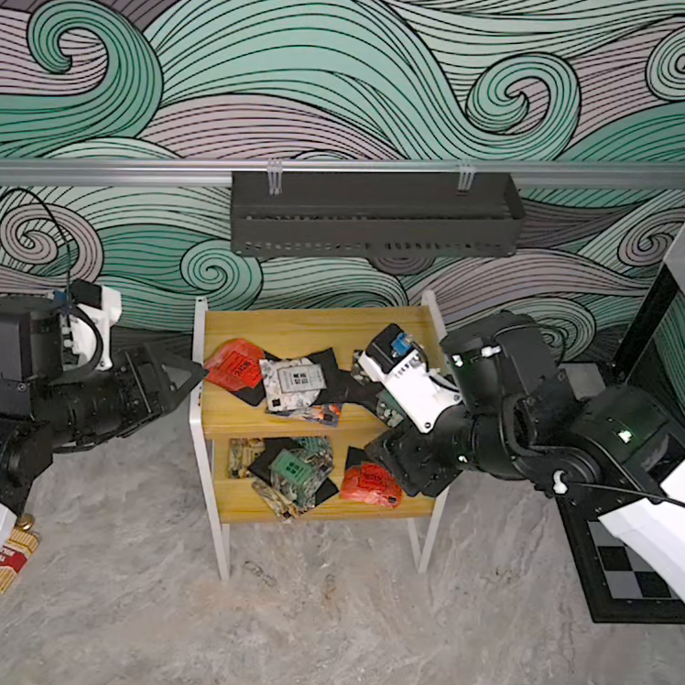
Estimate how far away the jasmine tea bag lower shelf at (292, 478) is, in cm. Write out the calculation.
Physical size ≈ 10.6 cm
Opposite edges: (252, 478), (332, 478)
Apparent size = 332 − 252 = 80 px
Focal length ≈ 670 px
Depth = focal length × physical size / apparent size = 670 × 10.6 / 80 = 88.8 cm
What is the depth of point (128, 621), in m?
0.920
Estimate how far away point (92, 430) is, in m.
0.576
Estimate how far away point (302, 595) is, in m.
0.946
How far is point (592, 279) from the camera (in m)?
1.146
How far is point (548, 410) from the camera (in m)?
0.478
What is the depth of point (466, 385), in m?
0.499
